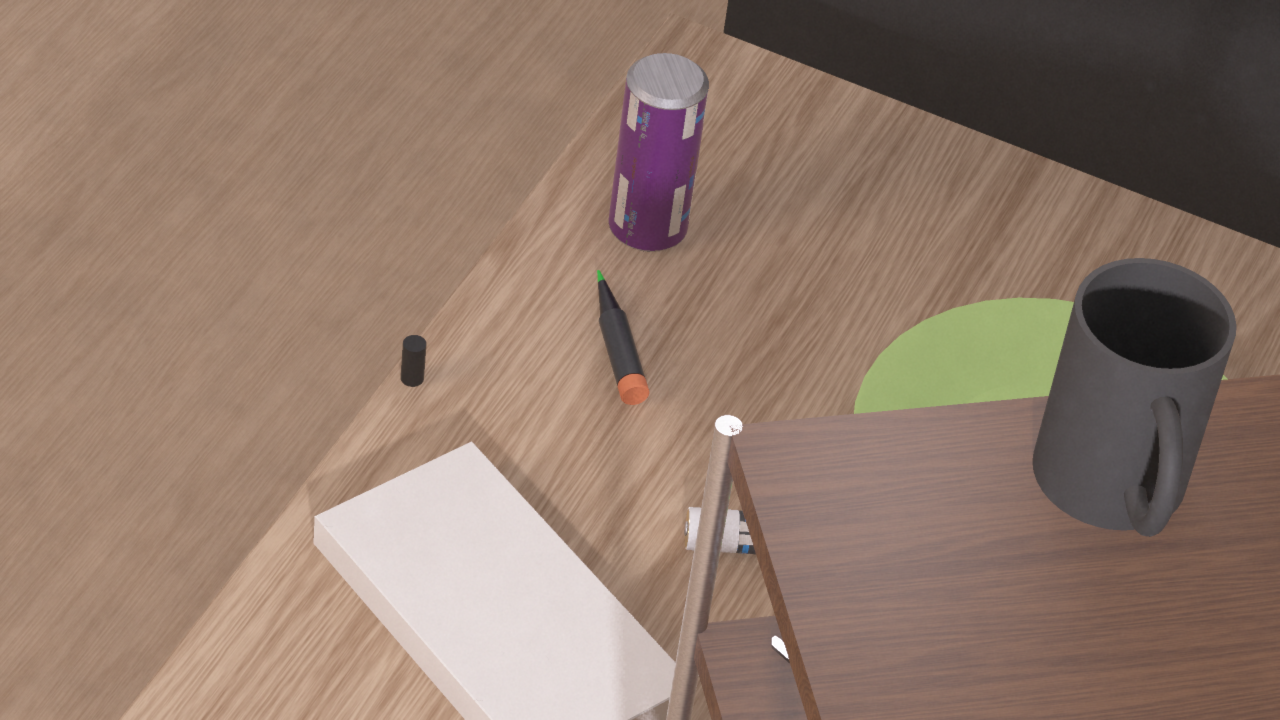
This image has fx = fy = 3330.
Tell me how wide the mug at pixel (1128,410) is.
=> 0.07 meters
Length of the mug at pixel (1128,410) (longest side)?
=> 0.12 meters
